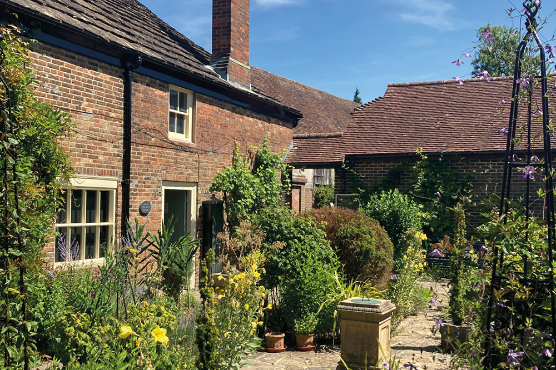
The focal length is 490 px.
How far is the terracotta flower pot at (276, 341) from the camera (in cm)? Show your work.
Opposite edges: (265, 336), (284, 336)
True size: about 27.5 cm
Size in pixels = 284 - 265 = 19 px
Distance from the camera = focal length * true size / size in pixels = 490 * 27.5 / 19 = 709.2 cm
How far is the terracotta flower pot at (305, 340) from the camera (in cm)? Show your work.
Opposite edges: (294, 334), (314, 334)
True size: about 27.6 cm
Size in pixels = 314 - 294 = 20 px
Distance from the camera = focal length * true size / size in pixels = 490 * 27.6 / 20 = 676.2 cm
